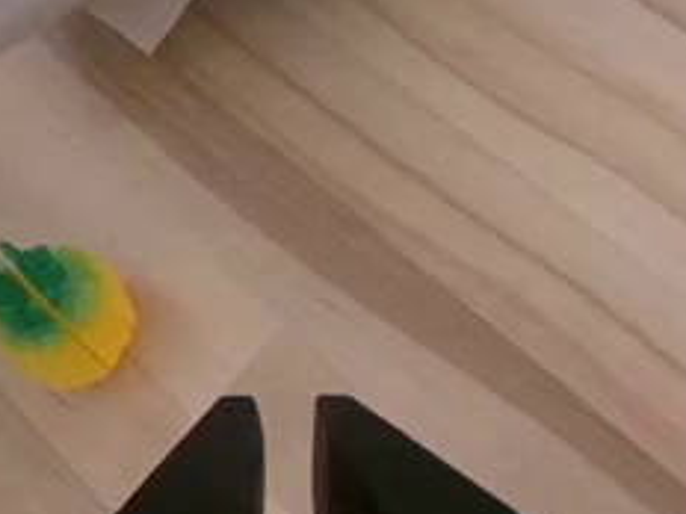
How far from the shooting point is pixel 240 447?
0.294 feet

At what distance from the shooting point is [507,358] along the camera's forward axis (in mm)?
323

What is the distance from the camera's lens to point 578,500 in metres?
0.309

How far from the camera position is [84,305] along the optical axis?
1.005 ft

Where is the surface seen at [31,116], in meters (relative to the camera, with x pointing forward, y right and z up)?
(0.381, -0.128, 0.058)

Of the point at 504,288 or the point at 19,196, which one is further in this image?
the point at 19,196

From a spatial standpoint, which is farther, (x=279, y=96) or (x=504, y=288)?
(x=279, y=96)

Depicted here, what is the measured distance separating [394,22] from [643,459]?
0.172m

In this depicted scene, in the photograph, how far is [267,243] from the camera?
348 mm

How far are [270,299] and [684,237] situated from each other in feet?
0.448

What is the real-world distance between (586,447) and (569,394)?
0.017 meters

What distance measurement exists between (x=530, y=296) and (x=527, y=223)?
0.083 feet

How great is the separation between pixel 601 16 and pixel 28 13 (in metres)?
0.197

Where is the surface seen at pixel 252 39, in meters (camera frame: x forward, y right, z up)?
(0.368, -0.035, 0.083)

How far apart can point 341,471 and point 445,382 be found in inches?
9.30

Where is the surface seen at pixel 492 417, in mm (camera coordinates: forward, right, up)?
(320, 47, -52)

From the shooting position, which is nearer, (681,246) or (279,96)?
(681,246)

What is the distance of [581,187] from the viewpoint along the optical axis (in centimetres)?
33.2

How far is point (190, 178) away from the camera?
0.360m

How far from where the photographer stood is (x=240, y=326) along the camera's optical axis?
343 millimetres

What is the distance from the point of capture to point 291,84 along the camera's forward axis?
14.22 inches
